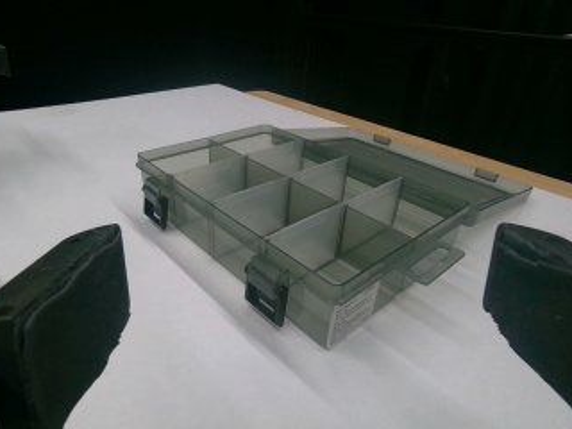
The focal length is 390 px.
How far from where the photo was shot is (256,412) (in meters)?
0.16

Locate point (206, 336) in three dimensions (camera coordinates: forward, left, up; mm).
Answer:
(193, 40, -61)

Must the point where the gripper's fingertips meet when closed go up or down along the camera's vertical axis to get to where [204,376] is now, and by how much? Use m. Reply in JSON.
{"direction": "down", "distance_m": 0.067}

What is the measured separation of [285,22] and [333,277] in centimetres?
122.2

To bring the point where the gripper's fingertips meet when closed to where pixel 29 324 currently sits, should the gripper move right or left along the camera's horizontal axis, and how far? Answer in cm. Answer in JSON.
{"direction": "left", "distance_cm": 3.8}

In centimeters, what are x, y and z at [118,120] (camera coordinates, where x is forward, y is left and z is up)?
(48.1, 21.1, 11.8)

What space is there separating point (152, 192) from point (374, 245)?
0.493ft

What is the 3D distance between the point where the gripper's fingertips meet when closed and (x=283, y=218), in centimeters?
16.5

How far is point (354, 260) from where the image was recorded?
242 millimetres

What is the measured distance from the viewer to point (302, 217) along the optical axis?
0.883 feet

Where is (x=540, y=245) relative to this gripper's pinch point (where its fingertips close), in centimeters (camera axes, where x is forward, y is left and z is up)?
(-3.7, -4.5, 0.1)

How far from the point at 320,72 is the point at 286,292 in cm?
142.6

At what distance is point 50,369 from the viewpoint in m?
0.05

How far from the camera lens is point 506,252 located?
8.2 cm

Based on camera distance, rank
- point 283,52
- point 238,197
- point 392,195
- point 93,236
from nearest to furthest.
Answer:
point 93,236
point 238,197
point 392,195
point 283,52

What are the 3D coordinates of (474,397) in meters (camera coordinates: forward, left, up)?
(0.175, -0.084, -0.081)

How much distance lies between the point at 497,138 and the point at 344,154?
5.063ft

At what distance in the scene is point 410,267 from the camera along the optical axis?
0.641ft

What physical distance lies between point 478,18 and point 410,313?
4.958 feet

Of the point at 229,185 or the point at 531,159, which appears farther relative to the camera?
the point at 531,159

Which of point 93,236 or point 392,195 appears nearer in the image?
point 93,236

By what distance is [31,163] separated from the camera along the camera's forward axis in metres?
0.35

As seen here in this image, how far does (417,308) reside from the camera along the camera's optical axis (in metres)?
0.22

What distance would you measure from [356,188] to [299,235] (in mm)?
112

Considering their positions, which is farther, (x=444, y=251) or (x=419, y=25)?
(x=419, y=25)

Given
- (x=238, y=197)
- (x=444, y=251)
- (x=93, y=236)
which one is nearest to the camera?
(x=93, y=236)

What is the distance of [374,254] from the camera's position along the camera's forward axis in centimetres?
22.6
